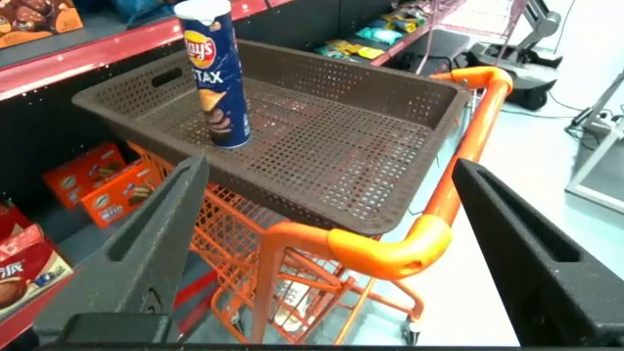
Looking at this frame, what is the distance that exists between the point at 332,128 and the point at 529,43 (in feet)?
6.390

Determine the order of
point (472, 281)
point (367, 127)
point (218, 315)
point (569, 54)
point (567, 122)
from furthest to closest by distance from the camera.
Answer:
point (569, 54) > point (567, 122) > point (472, 281) > point (218, 315) > point (367, 127)

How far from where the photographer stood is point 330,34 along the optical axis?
1.426 m

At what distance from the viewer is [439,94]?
472 millimetres

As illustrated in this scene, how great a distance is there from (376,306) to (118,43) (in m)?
1.052

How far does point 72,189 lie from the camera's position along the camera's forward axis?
72.5 cm

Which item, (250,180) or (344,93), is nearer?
(250,180)

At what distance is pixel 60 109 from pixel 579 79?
275.8 centimetres

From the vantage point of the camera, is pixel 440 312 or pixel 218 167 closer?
pixel 218 167

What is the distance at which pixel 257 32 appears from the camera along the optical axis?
107.2 cm

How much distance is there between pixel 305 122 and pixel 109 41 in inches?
14.30

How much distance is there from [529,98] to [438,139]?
186.8 cm

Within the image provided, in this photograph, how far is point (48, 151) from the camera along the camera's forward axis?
701 millimetres

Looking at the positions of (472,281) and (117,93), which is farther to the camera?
(472,281)

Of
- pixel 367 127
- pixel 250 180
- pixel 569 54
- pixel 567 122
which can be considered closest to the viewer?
pixel 250 180

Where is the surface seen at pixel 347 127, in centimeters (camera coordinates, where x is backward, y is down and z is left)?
(-50.7, -7.5, -5.5)

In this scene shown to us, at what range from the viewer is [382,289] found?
45.04 inches

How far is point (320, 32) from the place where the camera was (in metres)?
1.357

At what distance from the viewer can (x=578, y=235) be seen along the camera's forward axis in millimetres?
1277

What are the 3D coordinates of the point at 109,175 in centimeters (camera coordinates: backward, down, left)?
(-78.3, 0.1, 50.0)

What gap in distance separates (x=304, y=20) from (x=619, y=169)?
1503 millimetres

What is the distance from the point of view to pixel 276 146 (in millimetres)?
479

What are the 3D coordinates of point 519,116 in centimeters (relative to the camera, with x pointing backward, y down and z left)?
(-181.7, -33.7, -117.9)
